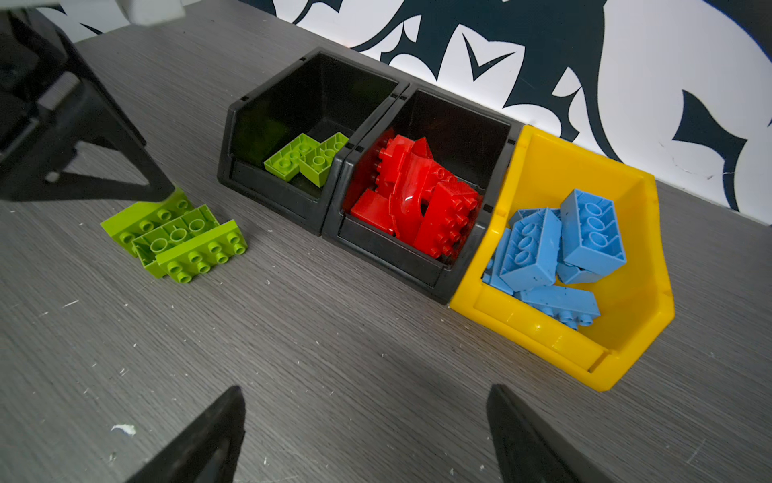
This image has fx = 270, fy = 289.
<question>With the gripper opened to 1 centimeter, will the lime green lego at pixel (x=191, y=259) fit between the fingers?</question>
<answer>Nope.</answer>
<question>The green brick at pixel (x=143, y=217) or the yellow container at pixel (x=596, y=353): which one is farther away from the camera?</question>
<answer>The green brick.</answer>
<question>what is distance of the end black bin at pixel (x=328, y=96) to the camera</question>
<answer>34.6 centimeters.</answer>
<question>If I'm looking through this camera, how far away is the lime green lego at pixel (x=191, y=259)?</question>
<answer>22.2 centimeters.</answer>
